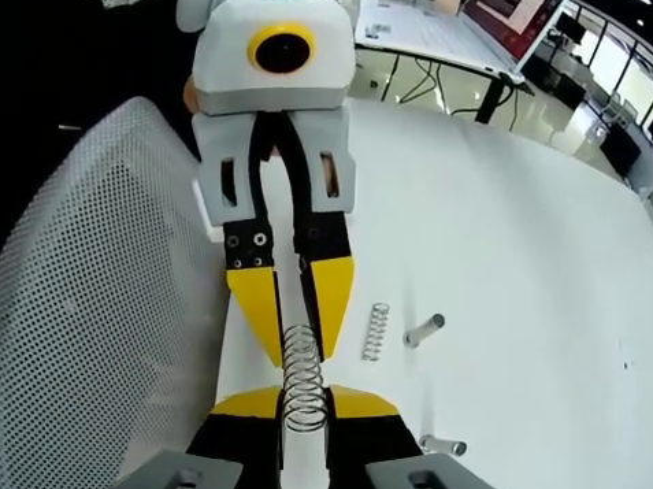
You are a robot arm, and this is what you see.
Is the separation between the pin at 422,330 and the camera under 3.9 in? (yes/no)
No.
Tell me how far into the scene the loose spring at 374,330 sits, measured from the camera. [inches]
Approximately 10.0 in.
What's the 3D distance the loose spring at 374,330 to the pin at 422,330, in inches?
Approximately 1.9 in.
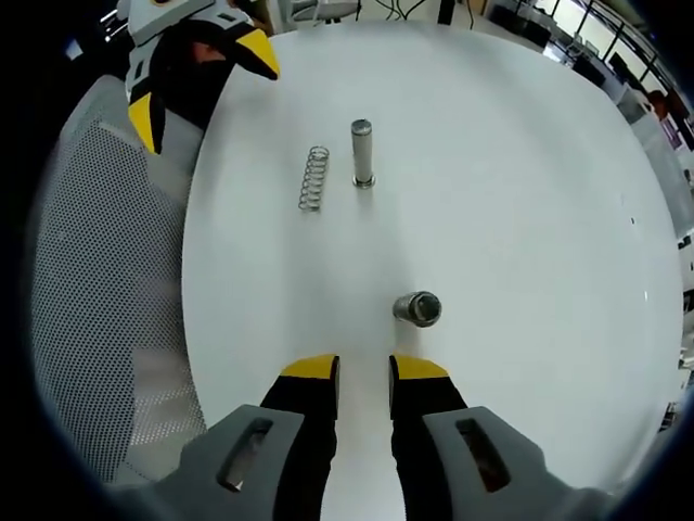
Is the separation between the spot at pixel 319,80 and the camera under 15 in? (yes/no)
Yes.
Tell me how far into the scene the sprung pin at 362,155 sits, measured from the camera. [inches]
Approximately 5.3 in.
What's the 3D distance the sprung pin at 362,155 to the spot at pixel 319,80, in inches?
Approximately 6.7 in.
